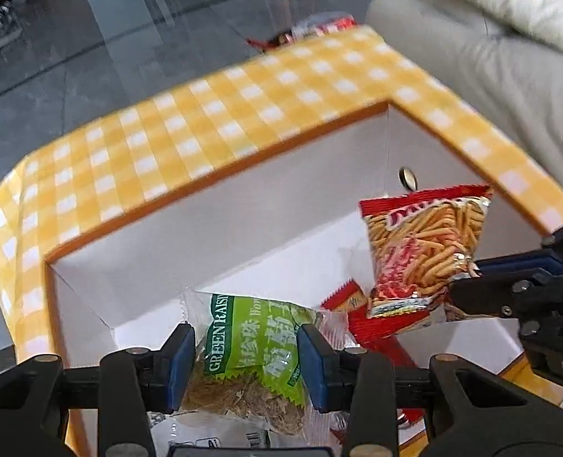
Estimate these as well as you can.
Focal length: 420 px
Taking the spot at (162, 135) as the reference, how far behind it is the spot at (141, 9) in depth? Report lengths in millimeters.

1605 millimetres.

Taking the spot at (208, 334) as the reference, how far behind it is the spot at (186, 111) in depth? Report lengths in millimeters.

393 millimetres.

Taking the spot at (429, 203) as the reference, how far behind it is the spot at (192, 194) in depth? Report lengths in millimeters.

80 millimetres.

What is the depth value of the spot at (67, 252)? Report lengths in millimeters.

Around 261 millimetres.

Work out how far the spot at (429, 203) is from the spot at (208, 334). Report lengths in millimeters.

I'd say 128 millimetres.

